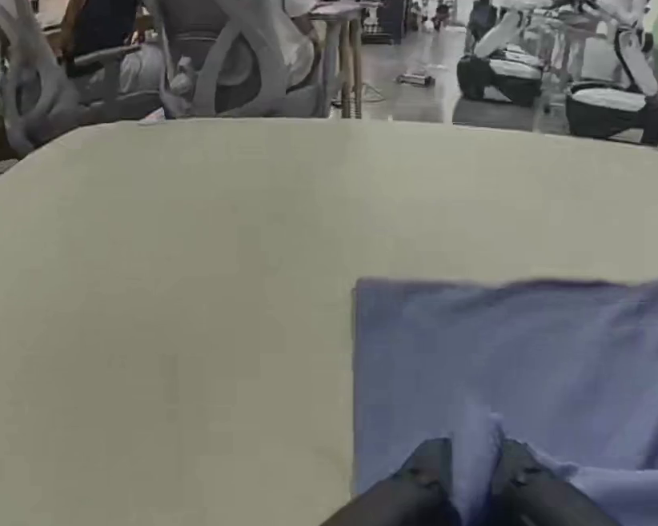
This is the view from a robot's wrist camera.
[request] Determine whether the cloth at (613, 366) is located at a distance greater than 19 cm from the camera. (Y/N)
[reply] Y
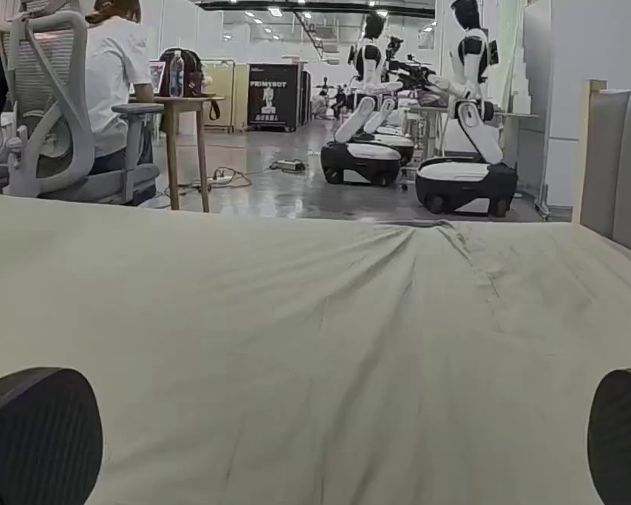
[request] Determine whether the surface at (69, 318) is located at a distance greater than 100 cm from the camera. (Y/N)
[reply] N
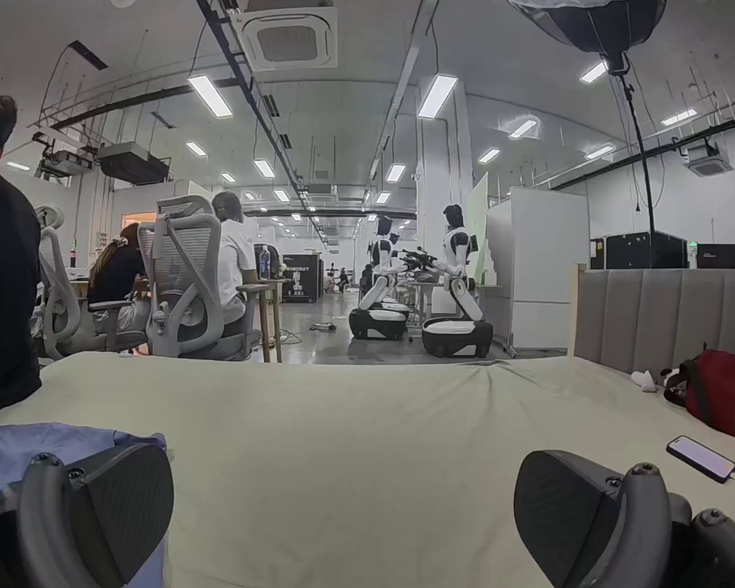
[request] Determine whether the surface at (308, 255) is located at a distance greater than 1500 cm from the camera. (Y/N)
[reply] N
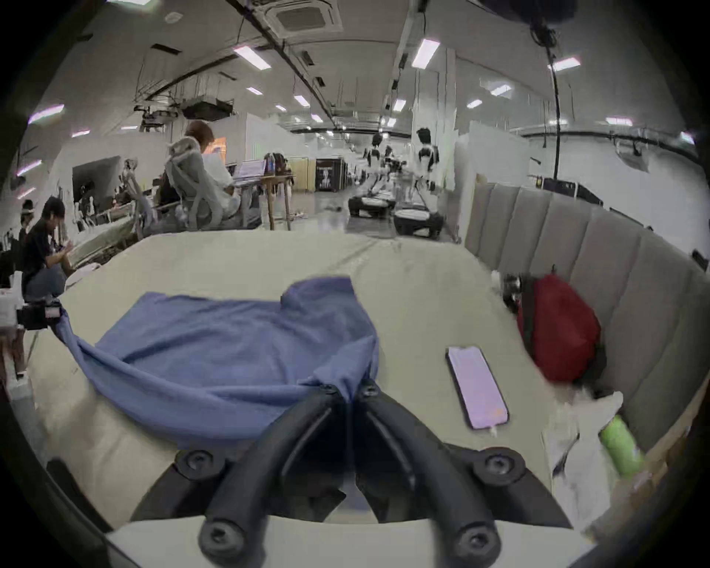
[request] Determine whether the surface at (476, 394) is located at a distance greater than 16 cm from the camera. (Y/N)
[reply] Y
